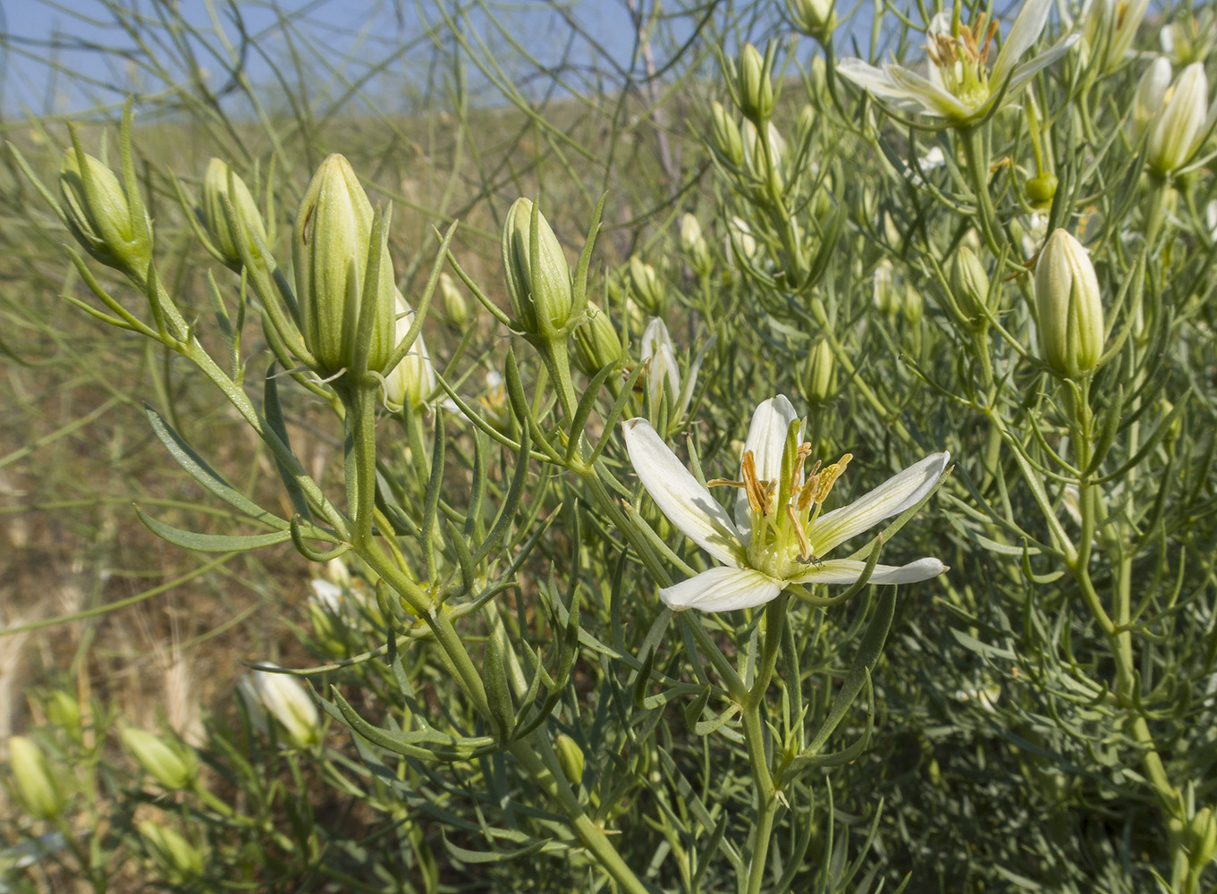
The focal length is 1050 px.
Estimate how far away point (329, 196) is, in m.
0.10
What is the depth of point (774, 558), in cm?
11.4
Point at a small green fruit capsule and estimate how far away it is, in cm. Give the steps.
Location: (341, 272)
Edges: (329, 157), (356, 374)
Size in pixels = sqrt((356 - 329)**2 + (374 - 157)**2) = 219 px
True size ~ 2.0 cm
Distance from the camera = focal length * true size / size in pixels = 1050 * 2.0 / 219 = 9.6 cm
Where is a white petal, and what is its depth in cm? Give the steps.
Location: (876, 577)
Edges: (795, 579), (950, 569)
Size in pixels = sqrt((950 - 795)**2 + (579 - 569)**2) = 155 px
True size ~ 1.5 cm
Distance from the camera = focal length * true size / size in pixels = 1050 * 1.5 / 155 = 10.2 cm
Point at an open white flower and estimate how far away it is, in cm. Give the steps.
Location: (773, 515)
Edges: (656, 505), (946, 569)
Size in pixels = sqrt((946 - 656)**2 + (569 - 505)**2) = 297 px
True size ~ 3.3 cm
Distance from the camera = focal length * true size / size in pixels = 1050 * 3.3 / 297 = 11.7 cm
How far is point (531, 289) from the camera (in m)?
0.11
